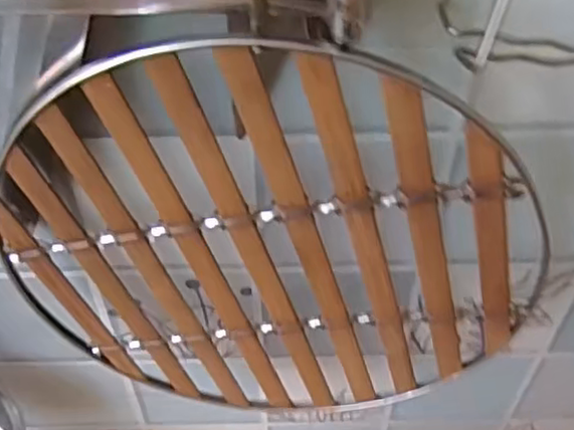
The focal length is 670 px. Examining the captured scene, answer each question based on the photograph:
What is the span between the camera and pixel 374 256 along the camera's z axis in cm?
32.8

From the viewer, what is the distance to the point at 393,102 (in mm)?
266

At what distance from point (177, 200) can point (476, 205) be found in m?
0.14

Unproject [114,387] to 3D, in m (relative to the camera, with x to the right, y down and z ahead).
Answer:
(-0.130, 0.130, 0.497)

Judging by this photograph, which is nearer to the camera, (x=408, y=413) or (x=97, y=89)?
(x=97, y=89)

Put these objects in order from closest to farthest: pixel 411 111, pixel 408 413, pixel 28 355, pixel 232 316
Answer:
pixel 411 111 < pixel 232 316 < pixel 28 355 < pixel 408 413

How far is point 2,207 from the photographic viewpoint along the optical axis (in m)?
0.32

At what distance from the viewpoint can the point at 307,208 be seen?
311mm

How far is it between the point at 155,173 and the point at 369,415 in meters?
0.33

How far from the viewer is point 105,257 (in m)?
0.35

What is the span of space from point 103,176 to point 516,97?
0.634 ft

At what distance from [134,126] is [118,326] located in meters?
0.15

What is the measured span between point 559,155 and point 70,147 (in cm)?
23.3

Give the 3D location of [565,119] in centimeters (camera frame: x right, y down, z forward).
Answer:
(13.2, -4.5, 32.6)

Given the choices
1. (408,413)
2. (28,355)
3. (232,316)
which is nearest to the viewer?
(232,316)

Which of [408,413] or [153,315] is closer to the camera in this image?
[153,315]

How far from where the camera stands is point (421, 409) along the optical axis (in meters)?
0.58

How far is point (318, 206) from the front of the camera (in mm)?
312

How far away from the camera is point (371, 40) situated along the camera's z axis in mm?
294

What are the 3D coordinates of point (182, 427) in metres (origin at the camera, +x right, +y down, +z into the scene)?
(-0.089, 0.182, 0.562)

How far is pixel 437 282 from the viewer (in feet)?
1.11

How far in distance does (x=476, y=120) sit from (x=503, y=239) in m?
0.07

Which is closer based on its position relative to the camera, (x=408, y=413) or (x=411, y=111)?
(x=411, y=111)
